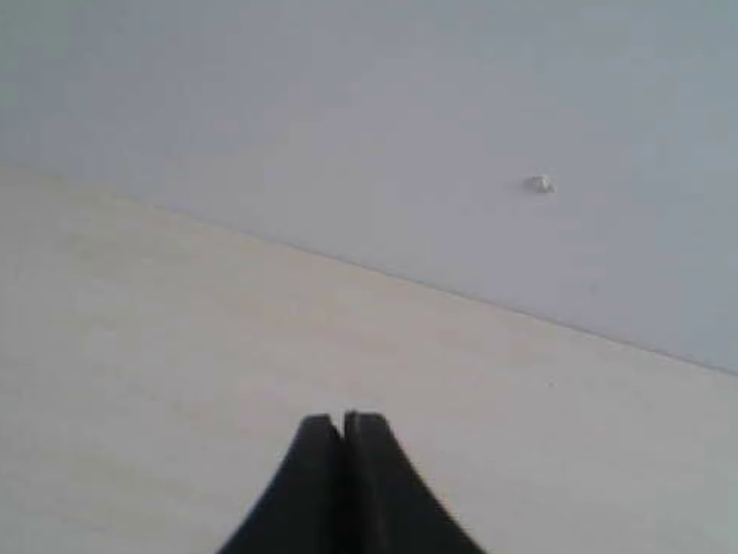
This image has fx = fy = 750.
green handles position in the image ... No green handles in this image.
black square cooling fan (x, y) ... Not in this picture.
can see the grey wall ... Y.
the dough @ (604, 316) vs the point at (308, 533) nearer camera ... Not in the image.
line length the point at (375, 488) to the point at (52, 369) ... 422 millimeters.
